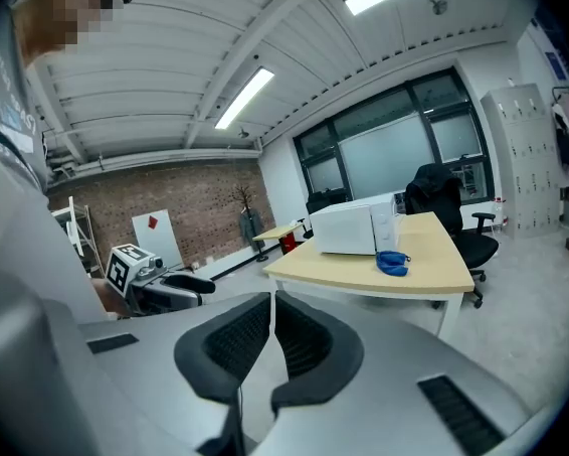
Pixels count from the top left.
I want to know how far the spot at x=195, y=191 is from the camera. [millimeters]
Around 2787 mm.
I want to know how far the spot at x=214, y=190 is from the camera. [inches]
121.6 in.
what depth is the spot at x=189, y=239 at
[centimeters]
267.4 cm or so.
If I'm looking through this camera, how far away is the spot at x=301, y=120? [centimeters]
Its depth is about 276.4 cm.
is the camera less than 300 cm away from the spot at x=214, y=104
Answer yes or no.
yes
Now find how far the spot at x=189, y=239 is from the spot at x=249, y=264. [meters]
About 1.462 m, straight-line.
